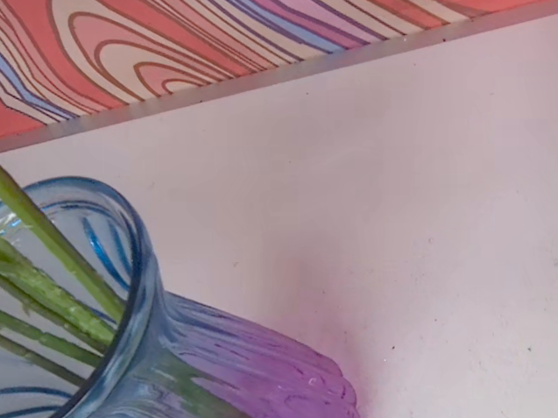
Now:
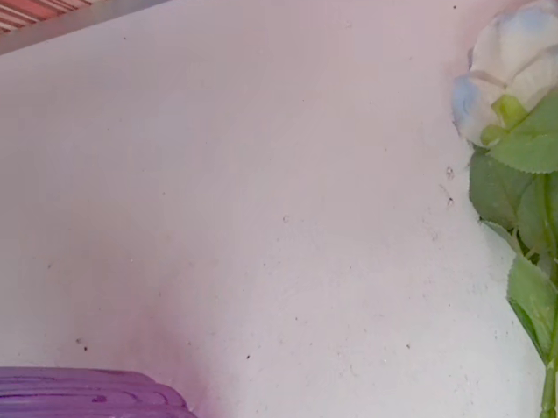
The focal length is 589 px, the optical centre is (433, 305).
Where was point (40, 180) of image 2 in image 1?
[232, 197]
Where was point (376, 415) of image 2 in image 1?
[499, 403]
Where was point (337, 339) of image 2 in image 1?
[470, 339]
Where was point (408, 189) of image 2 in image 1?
[535, 224]
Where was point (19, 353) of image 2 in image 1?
hidden
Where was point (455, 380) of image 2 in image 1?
out of view
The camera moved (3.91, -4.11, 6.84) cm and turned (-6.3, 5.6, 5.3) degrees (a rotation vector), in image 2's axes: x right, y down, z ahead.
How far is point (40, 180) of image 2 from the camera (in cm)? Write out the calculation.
In image 1: (232, 197)
Lens distortion: small, but non-square pixels can throw off triangulation
Depth by eye ≈ 39.8 cm
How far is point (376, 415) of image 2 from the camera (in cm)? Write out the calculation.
In image 1: (499, 403)
Lens distortion: small, but non-square pixels can throw off triangulation
Depth by eye ≈ 31.5 cm
